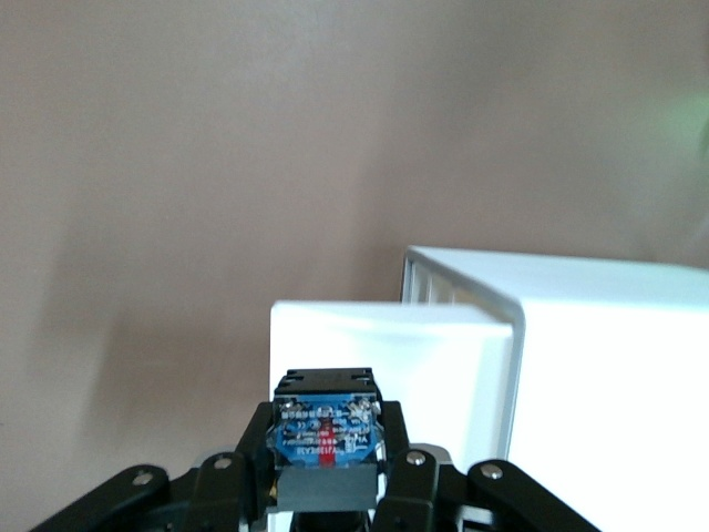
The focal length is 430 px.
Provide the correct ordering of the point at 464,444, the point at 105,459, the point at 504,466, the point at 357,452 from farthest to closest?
the point at 105,459, the point at 464,444, the point at 357,452, the point at 504,466

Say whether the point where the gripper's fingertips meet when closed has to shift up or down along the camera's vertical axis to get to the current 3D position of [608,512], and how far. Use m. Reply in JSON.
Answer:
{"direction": "down", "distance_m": 0.107}

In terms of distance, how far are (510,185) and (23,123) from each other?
533 millimetres

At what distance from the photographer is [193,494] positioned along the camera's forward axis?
10.0 centimetres

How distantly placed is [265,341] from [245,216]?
0.149 meters

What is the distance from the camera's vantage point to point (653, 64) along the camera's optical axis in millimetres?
509

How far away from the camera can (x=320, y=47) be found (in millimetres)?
459

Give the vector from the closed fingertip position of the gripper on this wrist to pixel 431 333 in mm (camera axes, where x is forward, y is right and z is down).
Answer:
(127, 61, -16)

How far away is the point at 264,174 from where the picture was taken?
475 millimetres

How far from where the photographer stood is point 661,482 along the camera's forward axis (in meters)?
0.292

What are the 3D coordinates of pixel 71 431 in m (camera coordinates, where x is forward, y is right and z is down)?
(0.499, -0.336, 0.193)

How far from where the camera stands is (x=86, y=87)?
0.437m

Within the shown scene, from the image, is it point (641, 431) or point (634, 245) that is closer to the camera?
point (641, 431)

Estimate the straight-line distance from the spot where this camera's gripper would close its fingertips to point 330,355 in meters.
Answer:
0.124

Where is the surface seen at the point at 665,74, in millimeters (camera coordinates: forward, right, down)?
(513, 373, -233)

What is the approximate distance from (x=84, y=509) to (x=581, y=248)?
56.7 cm

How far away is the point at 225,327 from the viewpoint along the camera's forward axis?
1.637 ft

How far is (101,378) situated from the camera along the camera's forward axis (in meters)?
0.492

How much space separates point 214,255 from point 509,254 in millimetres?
350

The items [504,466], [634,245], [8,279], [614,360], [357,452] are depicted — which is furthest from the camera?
[634,245]

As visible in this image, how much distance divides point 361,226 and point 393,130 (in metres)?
0.115

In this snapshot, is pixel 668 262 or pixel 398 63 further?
pixel 668 262

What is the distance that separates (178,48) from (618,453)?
52.8cm

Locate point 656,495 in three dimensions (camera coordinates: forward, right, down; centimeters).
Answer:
(29.3, 20.6, 15.7)

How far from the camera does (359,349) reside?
28.9cm

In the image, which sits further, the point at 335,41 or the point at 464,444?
the point at 335,41

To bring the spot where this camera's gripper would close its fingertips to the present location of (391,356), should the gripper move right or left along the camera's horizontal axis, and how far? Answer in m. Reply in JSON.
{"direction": "right", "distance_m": 0.034}
